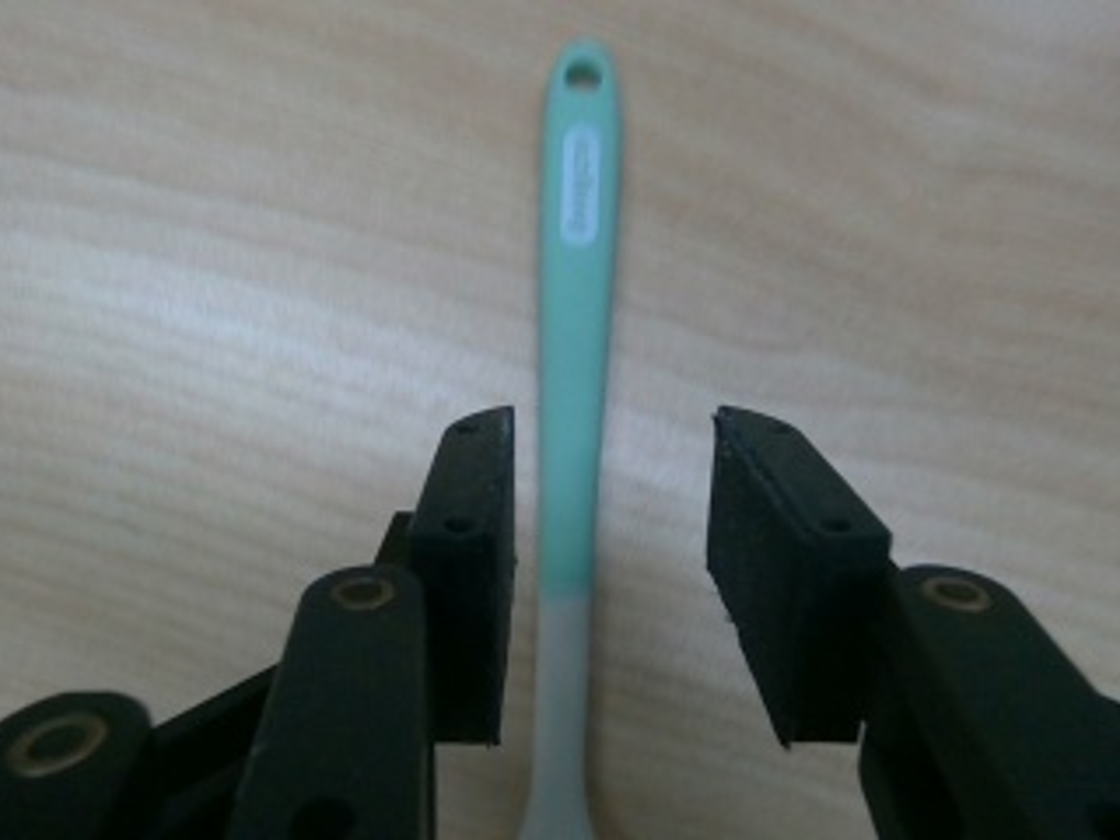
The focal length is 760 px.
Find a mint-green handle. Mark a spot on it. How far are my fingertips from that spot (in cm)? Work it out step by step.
Where the fingertips would meet: pixel (611, 463), depth ≈ 11.2 cm
Mint-green handle: pixel (582, 124), depth ≈ 15.2 cm
Ahead = object depth - fingertip depth = 15.2 - 11.2 = 4.0 cm
Right of the fingertips ≈ -0.3 cm
Down from the fingertips ≈ -6.6 cm
Straight-line distance = √(ahead² + right² + down²) = √(4.0² + (-0.3)² + (-6.6)²) = 7.7 cm
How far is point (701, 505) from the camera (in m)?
0.143
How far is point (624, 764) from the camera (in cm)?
13.4
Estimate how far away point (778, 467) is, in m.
0.086
